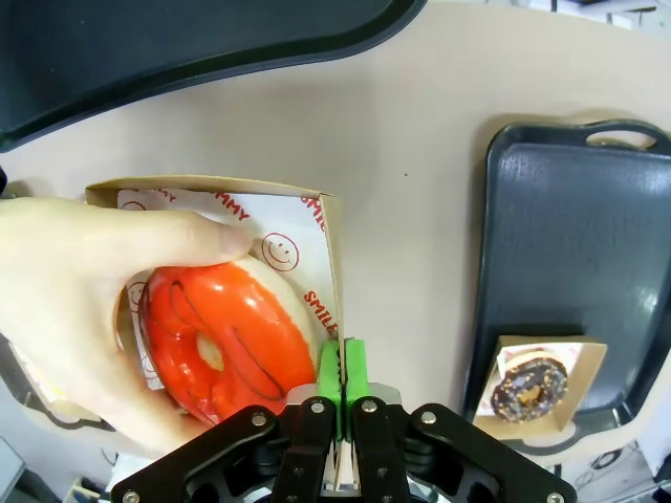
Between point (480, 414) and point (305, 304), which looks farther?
point (480, 414)

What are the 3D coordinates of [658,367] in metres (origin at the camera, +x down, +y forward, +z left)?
(0.139, 0.351, -0.417)

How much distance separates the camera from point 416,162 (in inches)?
12.07

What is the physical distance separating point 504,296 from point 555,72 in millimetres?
214

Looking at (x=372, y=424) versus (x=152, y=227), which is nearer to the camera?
(x=372, y=424)

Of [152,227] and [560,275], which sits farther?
[560,275]

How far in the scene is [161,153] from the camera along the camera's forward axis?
1.045 ft

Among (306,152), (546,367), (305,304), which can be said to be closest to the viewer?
(305,304)

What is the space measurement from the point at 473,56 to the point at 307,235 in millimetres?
233

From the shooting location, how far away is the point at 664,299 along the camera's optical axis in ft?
1.098

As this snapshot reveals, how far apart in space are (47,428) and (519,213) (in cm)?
82.5

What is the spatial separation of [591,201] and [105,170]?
47.5 cm

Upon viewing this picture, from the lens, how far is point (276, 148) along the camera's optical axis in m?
0.311

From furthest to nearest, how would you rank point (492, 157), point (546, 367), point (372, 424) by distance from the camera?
point (546, 367), point (492, 157), point (372, 424)

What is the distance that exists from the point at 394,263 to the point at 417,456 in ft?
0.852

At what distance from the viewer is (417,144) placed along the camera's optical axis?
0.300m

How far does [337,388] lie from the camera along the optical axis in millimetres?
119

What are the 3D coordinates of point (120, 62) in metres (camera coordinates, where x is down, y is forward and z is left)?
(-0.175, 0.266, 0.192)

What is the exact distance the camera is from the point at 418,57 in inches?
10.62

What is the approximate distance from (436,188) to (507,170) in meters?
0.065

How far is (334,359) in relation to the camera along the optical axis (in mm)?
133

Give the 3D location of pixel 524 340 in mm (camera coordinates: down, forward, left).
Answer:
(81, 346, -189)

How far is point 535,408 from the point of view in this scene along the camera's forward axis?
0.368 meters
